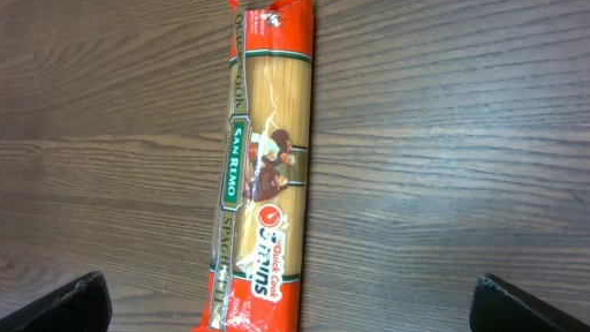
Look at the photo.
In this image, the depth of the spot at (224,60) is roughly 373 millimetres.
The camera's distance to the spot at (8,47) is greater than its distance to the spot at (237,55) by 212 millimetres.
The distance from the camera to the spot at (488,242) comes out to 270 millimetres.
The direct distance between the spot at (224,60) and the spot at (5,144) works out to 372 millimetres.
